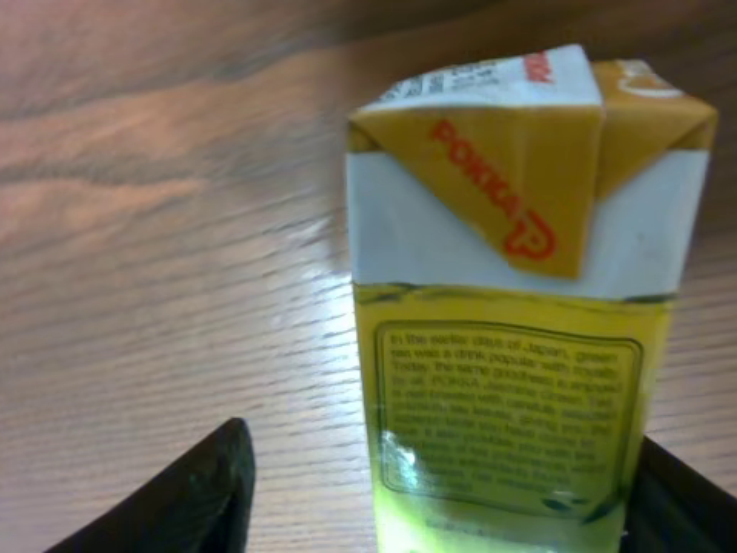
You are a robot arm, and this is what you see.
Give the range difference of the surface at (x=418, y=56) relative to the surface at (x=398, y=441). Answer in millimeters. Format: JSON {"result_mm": 24}
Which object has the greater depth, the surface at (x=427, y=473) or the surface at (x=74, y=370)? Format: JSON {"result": "surface at (x=74, y=370)"}
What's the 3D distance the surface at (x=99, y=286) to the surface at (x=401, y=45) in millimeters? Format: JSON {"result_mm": 104}
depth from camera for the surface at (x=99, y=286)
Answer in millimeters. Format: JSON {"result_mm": 143}
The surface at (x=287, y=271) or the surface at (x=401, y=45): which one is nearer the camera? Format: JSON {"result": "surface at (x=401, y=45)"}
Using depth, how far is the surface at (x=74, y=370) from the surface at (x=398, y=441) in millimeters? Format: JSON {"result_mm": 127}
